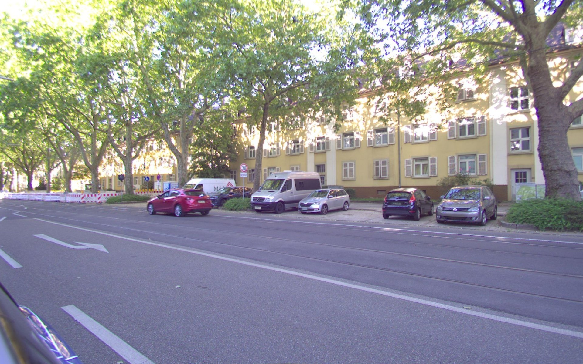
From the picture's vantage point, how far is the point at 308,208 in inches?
674

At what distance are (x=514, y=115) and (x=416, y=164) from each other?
7.53 meters

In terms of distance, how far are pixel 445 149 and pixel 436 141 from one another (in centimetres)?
99

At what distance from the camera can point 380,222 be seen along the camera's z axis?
1386 centimetres

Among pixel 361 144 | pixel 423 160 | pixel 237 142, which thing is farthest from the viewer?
pixel 237 142

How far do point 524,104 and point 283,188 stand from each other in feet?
68.3

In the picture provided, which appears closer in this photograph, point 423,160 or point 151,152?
point 423,160

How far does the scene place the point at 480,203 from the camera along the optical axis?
12.0 meters

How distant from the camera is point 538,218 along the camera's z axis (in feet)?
35.6

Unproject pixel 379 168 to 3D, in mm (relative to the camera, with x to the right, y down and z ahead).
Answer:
(8514, -1145, 28038)

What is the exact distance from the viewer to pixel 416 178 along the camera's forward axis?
26.1 meters

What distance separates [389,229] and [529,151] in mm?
17891

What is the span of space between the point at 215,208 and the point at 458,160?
64.6 feet

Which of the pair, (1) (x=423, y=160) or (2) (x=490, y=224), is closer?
(2) (x=490, y=224)

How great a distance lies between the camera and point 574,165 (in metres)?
11.3

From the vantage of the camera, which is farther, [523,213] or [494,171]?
[494,171]

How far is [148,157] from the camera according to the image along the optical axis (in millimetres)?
54566

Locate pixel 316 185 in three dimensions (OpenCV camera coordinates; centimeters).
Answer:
(208, 34, 2147)

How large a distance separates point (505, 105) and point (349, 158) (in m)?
13.0

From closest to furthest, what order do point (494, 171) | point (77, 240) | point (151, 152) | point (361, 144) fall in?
point (77, 240) → point (494, 171) → point (361, 144) → point (151, 152)

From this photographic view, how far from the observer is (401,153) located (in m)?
27.0

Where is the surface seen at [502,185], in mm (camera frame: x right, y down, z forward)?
(15798, 303, 22182)

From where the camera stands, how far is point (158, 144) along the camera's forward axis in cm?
5230
